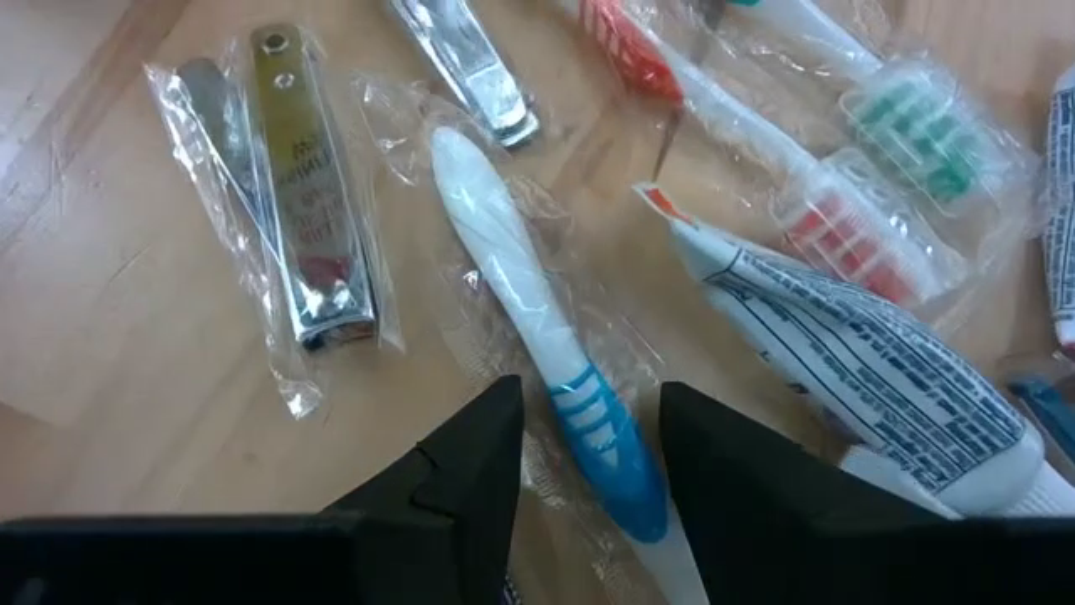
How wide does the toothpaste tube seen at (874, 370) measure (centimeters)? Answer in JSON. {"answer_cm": 2.1}
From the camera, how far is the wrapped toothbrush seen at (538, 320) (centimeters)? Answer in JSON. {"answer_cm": 11.0}
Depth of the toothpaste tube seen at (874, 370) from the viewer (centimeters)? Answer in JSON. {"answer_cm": 9.6}
